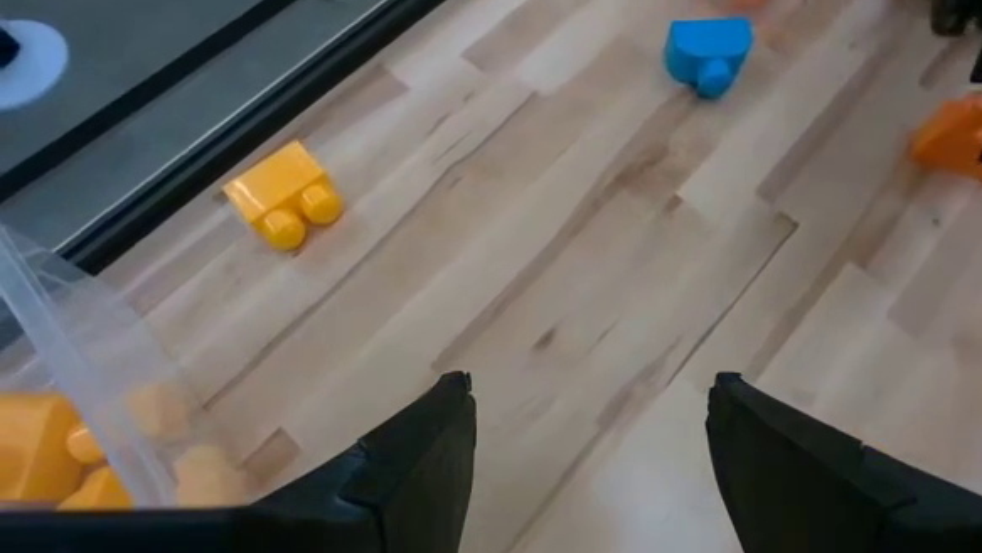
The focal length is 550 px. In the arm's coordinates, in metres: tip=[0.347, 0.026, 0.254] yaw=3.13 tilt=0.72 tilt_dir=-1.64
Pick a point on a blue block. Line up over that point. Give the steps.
Blue block: pixel (708, 54)
Where the gripper would land: (542, 477)
Offset right in the picture ≈ 0.128 m
Offset up in the picture ≈ 0.316 m
Picture right, in the arm's axes = (cos(yaw), sin(yaw)) = (cos(3.13), sin(3.13)) = (-1.000, 0.012)
Picture up, in the arm's axes = (-sin(yaw), cos(yaw)) = (-0.012, -1.000)
Move = offset right × picture right + offset up × picture up = 0.128 × (-1.000, 0.012) + 0.316 × (-0.012, -1.000) = (-0.132, -0.314) m
New position = tip + move = (0.347, 0.026) + (-0.132, -0.314) = (0.215, -0.288) m
Length of the move = √((-0.132)² + (-0.314)²) = 0.341 m
Lined up before the move (within 0.02 m)? 0.341 ≥ 0.02, so no
